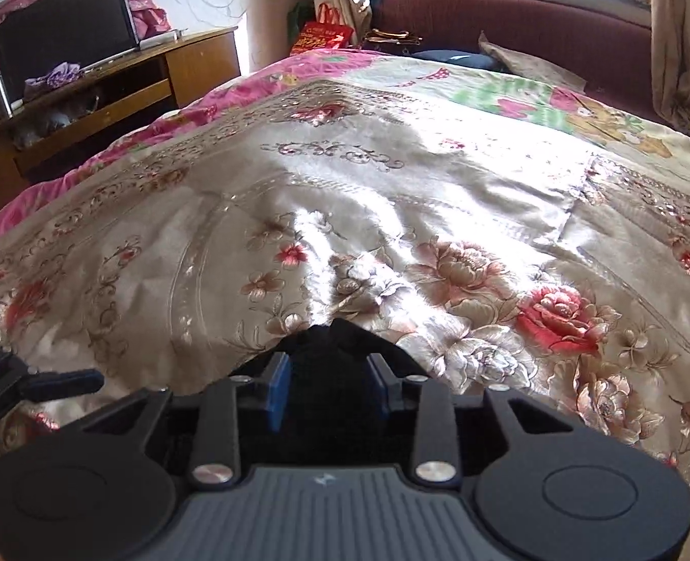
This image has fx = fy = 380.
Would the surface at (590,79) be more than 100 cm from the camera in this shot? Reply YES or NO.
YES
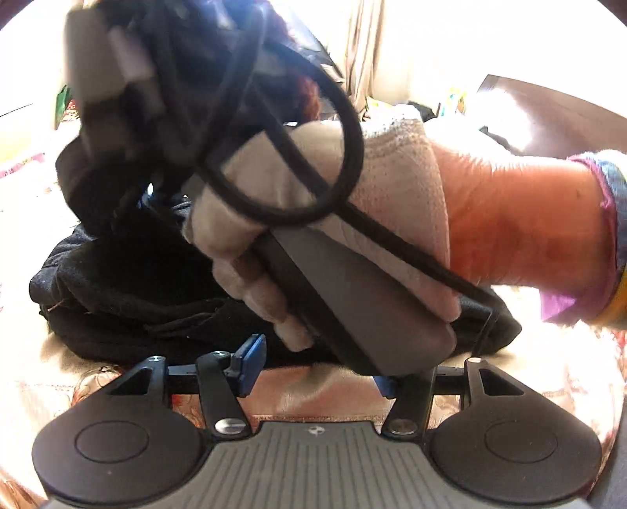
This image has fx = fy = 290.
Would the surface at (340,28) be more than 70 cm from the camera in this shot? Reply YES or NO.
YES
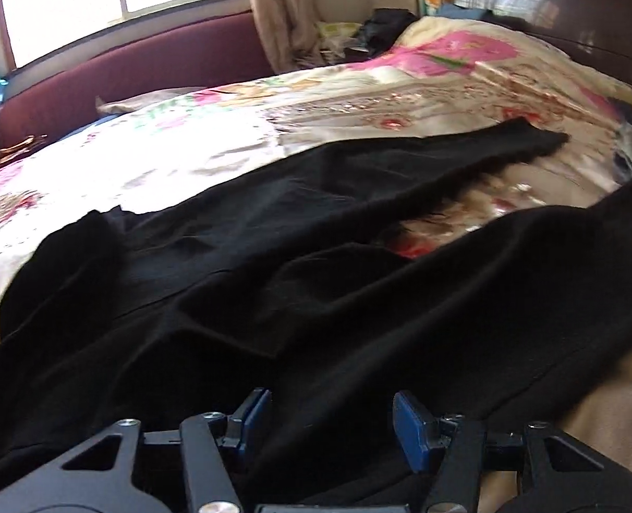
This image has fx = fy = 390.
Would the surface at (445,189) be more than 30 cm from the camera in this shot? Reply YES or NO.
YES
